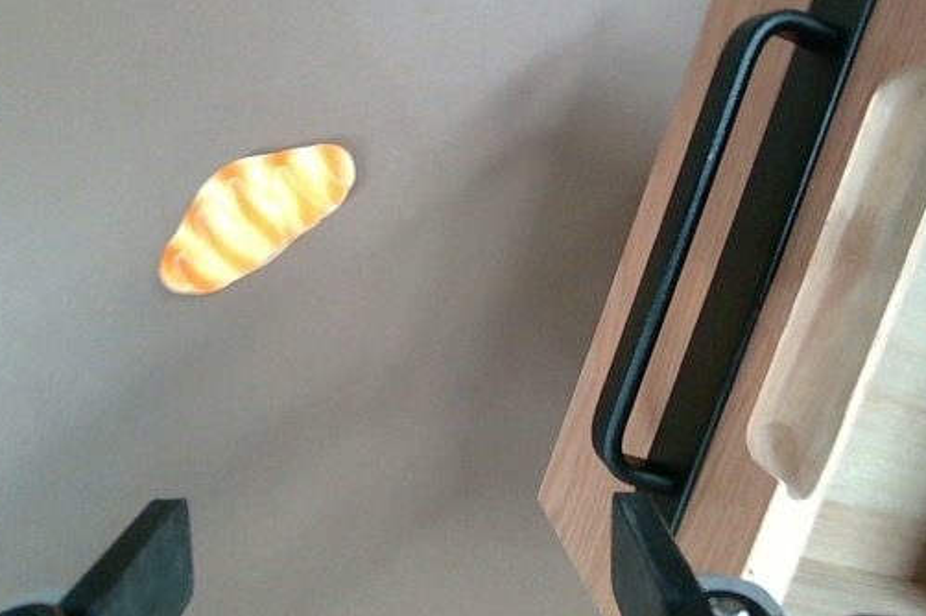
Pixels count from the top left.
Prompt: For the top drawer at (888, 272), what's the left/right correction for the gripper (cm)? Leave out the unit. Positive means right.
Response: 13.8

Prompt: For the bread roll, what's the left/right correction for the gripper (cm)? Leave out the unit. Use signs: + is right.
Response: -10.7

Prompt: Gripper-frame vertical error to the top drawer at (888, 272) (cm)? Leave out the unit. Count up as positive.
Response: 3.7

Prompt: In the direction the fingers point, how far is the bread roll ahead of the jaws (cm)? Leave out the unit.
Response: 29.5

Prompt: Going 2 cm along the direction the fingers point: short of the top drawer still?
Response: Yep.

